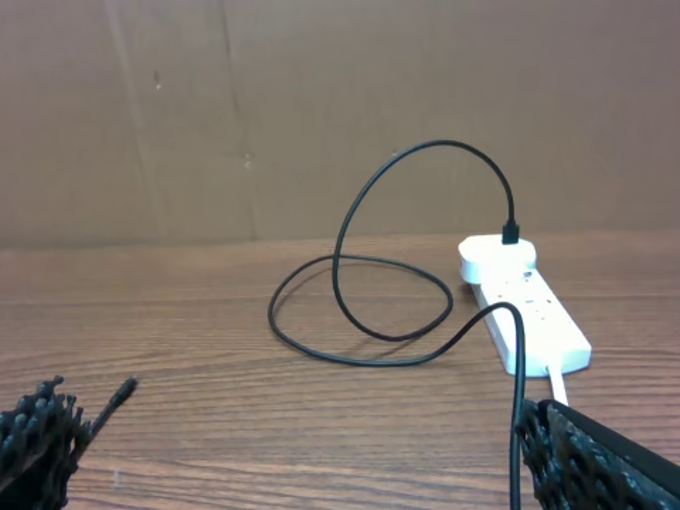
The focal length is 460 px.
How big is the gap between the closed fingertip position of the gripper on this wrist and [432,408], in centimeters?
27.3

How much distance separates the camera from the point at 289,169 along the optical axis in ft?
1.98

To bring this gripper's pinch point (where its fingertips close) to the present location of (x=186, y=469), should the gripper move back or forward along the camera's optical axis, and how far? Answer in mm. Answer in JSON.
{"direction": "forward", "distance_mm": 211}

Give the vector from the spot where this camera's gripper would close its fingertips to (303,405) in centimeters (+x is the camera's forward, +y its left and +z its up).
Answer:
(25.9, 2.1, -8.2)

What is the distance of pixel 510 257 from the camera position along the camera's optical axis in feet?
1.46

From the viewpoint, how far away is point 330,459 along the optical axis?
30.8 cm

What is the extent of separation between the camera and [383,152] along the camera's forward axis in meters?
0.59

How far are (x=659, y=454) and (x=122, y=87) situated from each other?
25.41 inches

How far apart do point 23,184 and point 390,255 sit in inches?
21.25

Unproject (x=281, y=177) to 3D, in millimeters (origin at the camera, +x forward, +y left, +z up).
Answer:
(610, 79, 103)

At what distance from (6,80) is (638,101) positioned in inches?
31.01

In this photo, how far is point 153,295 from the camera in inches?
20.55

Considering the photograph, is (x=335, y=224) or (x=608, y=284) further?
(x=335, y=224)

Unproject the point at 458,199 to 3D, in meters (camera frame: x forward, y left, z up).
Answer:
(0.610, -0.153, 0.073)

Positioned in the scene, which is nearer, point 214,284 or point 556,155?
point 214,284

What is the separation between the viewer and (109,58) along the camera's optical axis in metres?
0.55

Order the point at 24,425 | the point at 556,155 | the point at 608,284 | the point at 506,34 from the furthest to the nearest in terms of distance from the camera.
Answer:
the point at 556,155
the point at 506,34
the point at 608,284
the point at 24,425

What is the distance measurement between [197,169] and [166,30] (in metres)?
0.17

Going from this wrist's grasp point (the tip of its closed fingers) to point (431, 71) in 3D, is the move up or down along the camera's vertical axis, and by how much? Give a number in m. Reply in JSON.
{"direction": "up", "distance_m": 0.249}

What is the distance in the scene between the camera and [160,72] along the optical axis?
559 millimetres

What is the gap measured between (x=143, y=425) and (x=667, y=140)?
0.64m

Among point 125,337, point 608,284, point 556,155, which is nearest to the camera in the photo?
point 125,337

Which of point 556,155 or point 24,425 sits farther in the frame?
point 556,155

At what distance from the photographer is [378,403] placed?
1.161 feet

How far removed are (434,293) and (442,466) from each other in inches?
8.44

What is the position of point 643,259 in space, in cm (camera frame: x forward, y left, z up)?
(52.7, -33.4, -0.5)

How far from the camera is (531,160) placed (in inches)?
22.96
